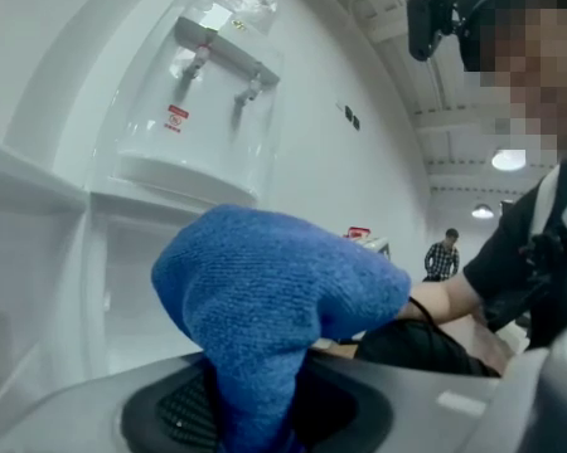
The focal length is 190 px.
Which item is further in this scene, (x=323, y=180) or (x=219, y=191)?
(x=323, y=180)

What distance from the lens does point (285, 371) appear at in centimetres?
6.3

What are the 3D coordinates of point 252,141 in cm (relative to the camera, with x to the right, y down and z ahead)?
(-5.7, -17.4, 37.4)

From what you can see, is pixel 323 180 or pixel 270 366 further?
pixel 323 180

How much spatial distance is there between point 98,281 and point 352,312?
0.32 metres

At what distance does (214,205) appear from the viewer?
28.4 centimetres

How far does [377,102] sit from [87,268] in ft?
8.06

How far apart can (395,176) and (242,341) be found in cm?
229.0

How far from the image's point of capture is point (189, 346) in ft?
1.11

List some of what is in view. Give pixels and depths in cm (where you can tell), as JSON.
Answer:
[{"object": "cabinet", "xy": [136, 274]}, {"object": "cloth", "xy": [267, 312], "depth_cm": 6.5}]

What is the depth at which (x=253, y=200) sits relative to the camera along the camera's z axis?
33.0 centimetres

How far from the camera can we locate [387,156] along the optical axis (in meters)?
1.80

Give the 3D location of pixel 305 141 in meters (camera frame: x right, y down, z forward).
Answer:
(0.111, -0.400, 0.891)

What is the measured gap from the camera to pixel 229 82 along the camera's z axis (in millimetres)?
335

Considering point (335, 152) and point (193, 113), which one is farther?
point (335, 152)

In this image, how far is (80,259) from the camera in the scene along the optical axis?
155 mm

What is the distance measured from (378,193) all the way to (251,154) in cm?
144.1

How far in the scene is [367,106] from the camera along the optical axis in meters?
1.57
